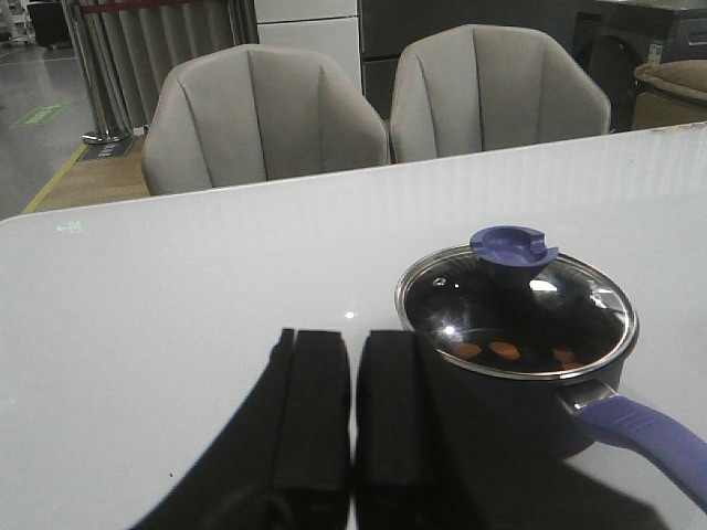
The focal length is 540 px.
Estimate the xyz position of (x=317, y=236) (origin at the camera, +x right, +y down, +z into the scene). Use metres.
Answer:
(-0.048, -0.008, 0.720)

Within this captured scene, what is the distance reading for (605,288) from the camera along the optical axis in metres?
0.413

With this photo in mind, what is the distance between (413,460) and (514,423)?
31.7cm

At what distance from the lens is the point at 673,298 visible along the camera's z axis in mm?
551

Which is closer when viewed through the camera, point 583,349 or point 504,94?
point 583,349

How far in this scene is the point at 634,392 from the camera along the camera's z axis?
1.459 feet

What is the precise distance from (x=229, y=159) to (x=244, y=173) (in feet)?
0.145

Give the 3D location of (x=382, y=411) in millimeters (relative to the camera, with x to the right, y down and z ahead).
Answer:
(5, 29, 94)

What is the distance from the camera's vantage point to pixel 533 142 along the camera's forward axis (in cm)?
122.0

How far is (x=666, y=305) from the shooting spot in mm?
543

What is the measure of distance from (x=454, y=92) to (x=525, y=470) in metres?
1.193

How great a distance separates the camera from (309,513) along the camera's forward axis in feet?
0.246

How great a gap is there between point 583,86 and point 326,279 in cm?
81.1

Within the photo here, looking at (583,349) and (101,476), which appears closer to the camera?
(583,349)

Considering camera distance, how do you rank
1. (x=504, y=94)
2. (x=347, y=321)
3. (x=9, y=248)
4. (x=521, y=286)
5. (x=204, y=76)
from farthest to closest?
(x=504, y=94)
(x=204, y=76)
(x=9, y=248)
(x=347, y=321)
(x=521, y=286)

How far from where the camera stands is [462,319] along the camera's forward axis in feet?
1.284

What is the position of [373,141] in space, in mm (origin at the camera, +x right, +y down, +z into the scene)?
(40, -202, 1092)

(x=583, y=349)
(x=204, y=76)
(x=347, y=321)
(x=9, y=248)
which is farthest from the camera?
(x=204, y=76)

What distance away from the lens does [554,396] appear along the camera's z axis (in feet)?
1.152

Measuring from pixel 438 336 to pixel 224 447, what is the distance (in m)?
0.318

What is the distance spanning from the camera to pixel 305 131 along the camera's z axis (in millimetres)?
1138

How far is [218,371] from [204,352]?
3.4 centimetres

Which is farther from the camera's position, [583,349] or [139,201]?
[139,201]
